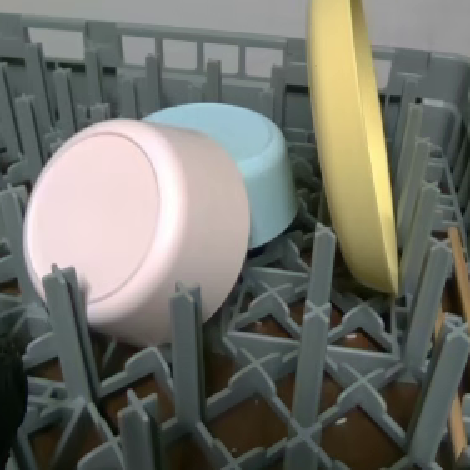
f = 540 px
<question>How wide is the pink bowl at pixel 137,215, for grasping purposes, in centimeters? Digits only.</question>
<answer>11.3</answer>
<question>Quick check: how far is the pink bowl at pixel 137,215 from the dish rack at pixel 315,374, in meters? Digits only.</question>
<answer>0.105</answer>
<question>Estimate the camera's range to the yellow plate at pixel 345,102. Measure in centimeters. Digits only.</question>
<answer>22.3</answer>
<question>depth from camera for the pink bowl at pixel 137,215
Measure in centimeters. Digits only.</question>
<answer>24.6</answer>
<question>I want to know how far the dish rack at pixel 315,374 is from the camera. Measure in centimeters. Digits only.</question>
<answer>23.1</answer>
